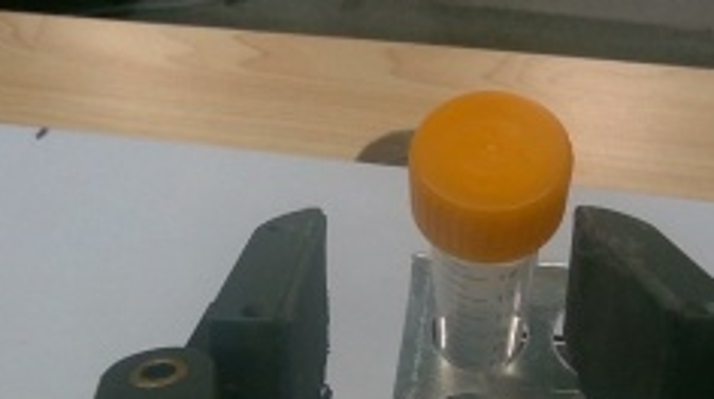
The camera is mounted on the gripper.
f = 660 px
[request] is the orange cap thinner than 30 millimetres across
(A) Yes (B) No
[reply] A
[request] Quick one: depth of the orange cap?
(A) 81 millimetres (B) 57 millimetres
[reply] A
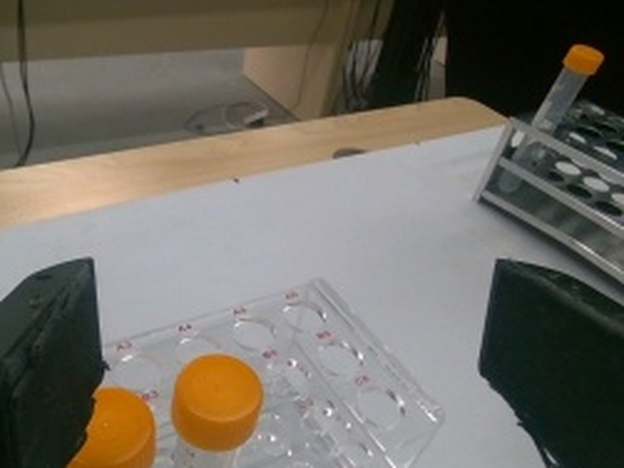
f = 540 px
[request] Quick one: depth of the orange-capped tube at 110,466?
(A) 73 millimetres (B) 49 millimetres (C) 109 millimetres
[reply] C
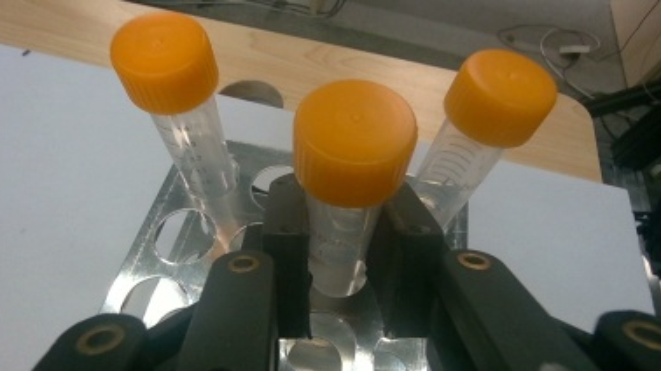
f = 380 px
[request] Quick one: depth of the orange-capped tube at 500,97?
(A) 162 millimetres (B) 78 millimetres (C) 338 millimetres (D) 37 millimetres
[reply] B
